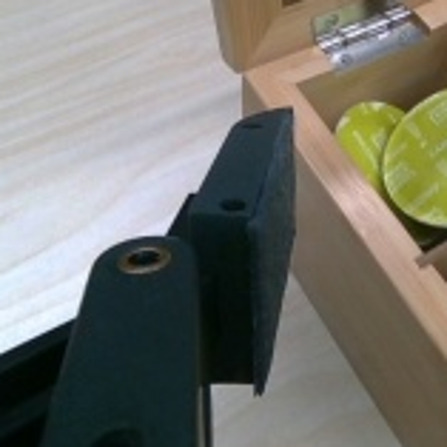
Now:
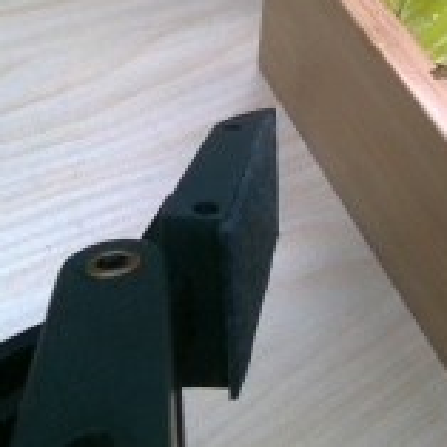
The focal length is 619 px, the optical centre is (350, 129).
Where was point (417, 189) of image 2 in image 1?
[410, 368]
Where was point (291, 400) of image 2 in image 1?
out of view
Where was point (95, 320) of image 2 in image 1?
on the gripper
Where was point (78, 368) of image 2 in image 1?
on the gripper
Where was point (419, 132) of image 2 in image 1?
[408, 322]
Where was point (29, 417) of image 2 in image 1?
on the gripper
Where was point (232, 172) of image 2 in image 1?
on the gripper
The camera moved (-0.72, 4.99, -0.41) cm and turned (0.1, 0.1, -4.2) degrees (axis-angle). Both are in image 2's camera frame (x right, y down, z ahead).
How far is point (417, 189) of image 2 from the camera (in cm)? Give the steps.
Same point in image 1: (410, 368)
Lens distortion: small
Without the rotation = (410, 368) rotated by (-0.1, -0.1, 4.2) degrees = (391, 373)
Disparity in y = 373 - 189 = 184 px
Pixels from centre = 373 - 129 = 244 px
Depth = (focal length × move down - pixels from centre × move ahead) / disparity = (619 × 4.99 - 244 × (-0.41)) / 184 = (3088.81 - (-100.04)) / 184 = 3188.85 / 184 = 17.3 cm
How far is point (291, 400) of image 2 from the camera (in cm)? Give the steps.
Same point in image 1: out of view, so can't triangulate
Depth ≈ 17.8 cm
